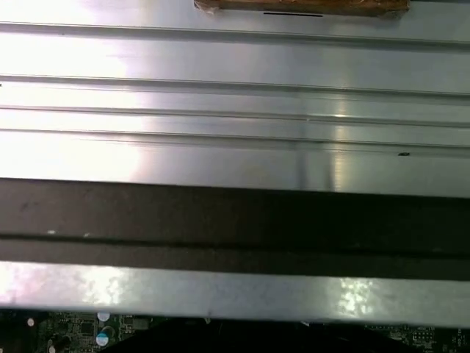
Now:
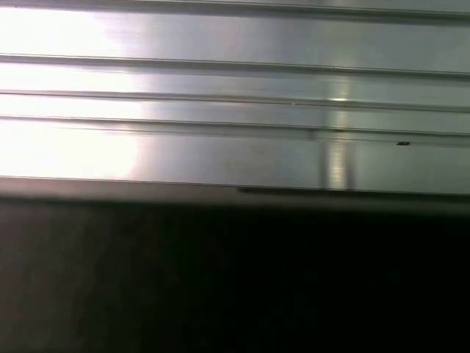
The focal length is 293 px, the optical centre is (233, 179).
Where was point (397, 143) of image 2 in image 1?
[398, 154]
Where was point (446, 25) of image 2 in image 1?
[439, 52]
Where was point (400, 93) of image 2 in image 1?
[400, 110]
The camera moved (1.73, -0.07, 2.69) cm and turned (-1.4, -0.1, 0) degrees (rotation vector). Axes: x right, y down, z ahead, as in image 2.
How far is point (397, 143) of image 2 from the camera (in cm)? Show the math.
In image 1: (398, 154)
Lens distortion: small
Without the rotation = (398, 154) rotated by (1.4, 0.1, 0) degrees = (399, 147)
Parallax in y = 147 - 143 = 4 px, too small to triangulate
Estimated depth ≈ 19.5 cm
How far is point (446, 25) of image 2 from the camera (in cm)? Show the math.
In image 1: (439, 52)
Lens distortion: small
Without the rotation = (439, 52) rotated by (1.4, 0.1, 0) degrees = (442, 43)
Parallax in y = 43 - 25 = 18 px
Pixels from centre = 43 - 179 = -136 px
Depth = (focal length * move down - pixels from centre * move ahead) / parallax = (293 * (-0.07) - (-136) * 2.69) / 18 = (-20.51 - (-365.84)) / 18 = 345.33 / 18 = 19.2 cm
